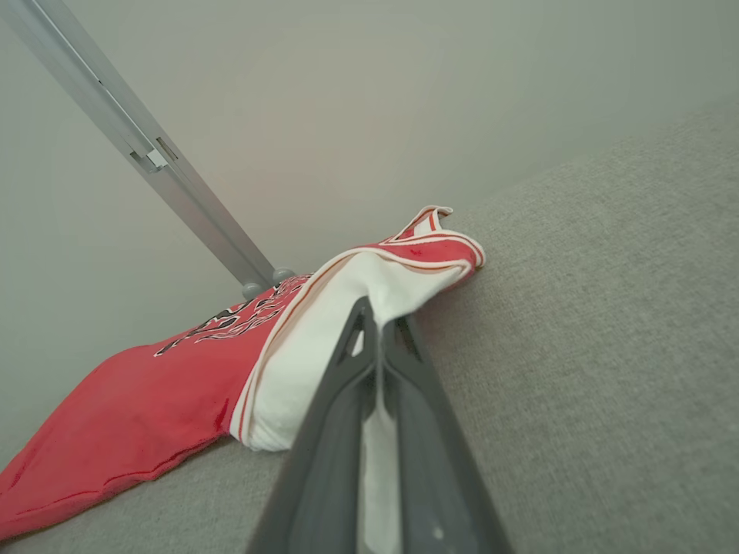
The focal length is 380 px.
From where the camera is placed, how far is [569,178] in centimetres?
27.0

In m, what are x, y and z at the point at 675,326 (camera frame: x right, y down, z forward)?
(0.122, 0.020, 0.150)

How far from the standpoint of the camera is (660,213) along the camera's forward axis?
20.0cm

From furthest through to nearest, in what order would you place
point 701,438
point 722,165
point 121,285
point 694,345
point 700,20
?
point 121,285, point 700,20, point 722,165, point 694,345, point 701,438

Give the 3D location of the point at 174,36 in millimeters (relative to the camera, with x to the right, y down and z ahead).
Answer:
(-241, -297, 454)

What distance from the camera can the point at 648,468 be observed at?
11.9 centimetres

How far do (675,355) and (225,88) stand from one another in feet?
1.77

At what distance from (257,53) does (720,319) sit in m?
0.52

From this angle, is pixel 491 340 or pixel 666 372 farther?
pixel 491 340

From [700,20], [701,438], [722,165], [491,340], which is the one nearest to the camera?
[701,438]

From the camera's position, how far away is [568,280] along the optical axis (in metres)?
0.19

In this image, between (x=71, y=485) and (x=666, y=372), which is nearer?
(x=666, y=372)

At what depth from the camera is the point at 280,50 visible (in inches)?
18.45

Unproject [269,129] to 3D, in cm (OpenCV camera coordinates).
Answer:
(-14.0, -20.6, 52.6)

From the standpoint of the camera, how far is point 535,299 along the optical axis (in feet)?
0.62

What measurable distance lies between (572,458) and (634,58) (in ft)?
1.85

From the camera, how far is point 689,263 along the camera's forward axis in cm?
16.8

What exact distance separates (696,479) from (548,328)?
0.07 metres

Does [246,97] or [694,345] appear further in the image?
[246,97]

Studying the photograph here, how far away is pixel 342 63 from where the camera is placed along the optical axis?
0.48 meters

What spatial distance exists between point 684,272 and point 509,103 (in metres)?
0.42

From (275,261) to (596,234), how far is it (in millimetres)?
538

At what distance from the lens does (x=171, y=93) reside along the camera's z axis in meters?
0.49
